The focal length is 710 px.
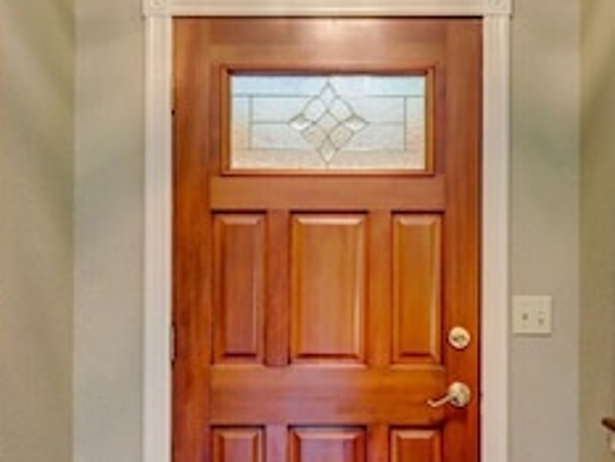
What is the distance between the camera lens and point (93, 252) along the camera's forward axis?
2.14m

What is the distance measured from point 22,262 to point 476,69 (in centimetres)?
135

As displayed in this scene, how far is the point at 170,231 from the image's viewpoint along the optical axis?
2119mm

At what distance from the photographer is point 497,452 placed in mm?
1984

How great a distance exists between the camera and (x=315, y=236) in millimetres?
2092

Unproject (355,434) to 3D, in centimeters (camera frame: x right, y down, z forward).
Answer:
(15, 60, 204)

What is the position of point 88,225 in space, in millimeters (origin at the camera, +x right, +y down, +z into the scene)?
(-631, -7, 2142)

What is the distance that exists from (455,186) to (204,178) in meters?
0.74

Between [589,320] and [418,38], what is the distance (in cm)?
96

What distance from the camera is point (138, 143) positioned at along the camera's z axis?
215 centimetres

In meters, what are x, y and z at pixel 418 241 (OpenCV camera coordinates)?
(0.33, 0.04, 2.06)

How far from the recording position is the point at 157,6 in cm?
216

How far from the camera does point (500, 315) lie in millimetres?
2015

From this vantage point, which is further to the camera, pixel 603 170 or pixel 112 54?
pixel 112 54

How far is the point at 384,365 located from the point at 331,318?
21 centimetres

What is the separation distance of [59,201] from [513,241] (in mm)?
1293

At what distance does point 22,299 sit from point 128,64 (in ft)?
2.55

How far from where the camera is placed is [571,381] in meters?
2.00

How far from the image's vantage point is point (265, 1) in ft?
7.02
